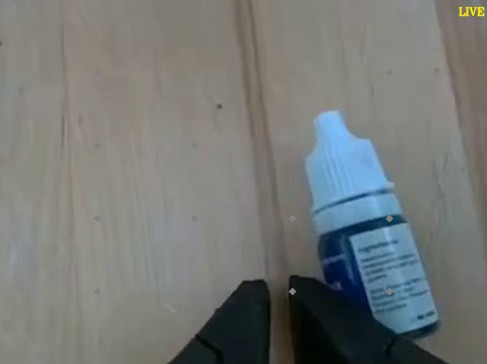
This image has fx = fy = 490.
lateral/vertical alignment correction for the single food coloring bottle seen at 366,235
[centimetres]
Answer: Move 1.7cm right and 1.7cm up.
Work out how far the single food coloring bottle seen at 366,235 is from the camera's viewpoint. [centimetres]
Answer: Around 9.6cm.
